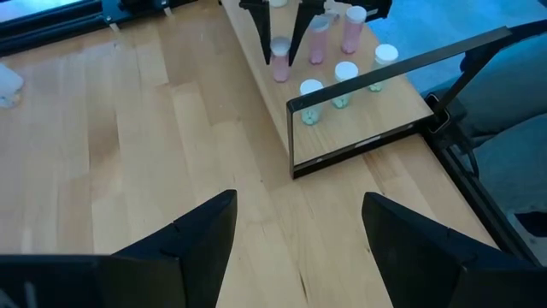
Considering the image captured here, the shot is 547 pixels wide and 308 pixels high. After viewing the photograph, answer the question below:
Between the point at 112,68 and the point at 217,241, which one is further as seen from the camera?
the point at 112,68

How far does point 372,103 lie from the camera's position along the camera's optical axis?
0.372 meters

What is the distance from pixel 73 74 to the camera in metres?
0.499

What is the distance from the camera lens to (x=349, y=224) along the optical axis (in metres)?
0.350

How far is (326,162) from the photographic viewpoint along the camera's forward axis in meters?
0.381

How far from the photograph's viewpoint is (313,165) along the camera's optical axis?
0.375 metres

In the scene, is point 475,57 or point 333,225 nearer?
point 475,57

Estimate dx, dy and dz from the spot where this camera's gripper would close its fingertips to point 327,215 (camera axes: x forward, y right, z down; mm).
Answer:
(247, 57, 56)

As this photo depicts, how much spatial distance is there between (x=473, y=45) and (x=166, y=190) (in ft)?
1.259

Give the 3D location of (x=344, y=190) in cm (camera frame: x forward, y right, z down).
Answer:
(37.0, 9.1, 4.5)

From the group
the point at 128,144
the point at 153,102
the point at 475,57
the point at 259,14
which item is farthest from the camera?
the point at 153,102

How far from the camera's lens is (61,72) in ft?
1.646

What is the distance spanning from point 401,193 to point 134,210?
360 millimetres

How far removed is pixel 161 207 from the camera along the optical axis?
14.83 inches

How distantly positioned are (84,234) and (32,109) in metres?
0.264

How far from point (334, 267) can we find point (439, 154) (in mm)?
214

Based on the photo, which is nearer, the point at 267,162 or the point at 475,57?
the point at 475,57

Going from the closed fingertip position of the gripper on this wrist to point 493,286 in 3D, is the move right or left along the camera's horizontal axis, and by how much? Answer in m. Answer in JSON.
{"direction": "right", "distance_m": 0.029}

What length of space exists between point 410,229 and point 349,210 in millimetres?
295

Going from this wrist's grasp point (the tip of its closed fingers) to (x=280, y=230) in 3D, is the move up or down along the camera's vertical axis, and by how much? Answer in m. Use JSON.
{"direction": "down", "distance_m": 0.075}

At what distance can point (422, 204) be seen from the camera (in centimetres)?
35.5

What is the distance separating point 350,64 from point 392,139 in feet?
0.438

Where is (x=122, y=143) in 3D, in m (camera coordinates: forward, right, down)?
(0.427, -0.238, -0.021)

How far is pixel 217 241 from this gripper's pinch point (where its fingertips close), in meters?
0.040

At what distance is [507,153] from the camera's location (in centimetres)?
36.2

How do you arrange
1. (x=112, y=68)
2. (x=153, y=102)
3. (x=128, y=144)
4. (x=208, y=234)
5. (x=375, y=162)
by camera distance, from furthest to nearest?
(x=112, y=68), (x=153, y=102), (x=128, y=144), (x=375, y=162), (x=208, y=234)

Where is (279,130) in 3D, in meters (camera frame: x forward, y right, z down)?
(0.365, 0.004, -0.034)
